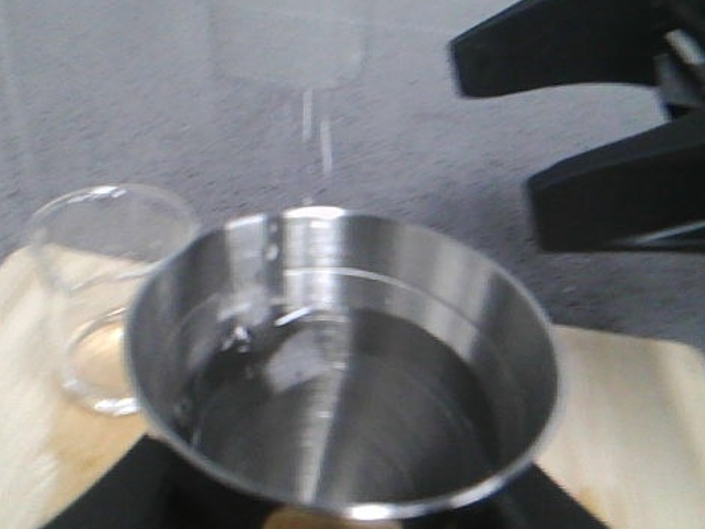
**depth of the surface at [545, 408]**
around 8.5 cm

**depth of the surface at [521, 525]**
around 8.1 cm

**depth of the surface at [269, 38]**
around 59.6 cm

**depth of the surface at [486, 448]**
around 9.5 cm

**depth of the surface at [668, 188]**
around 18.0 cm

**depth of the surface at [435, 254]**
around 10.6 cm

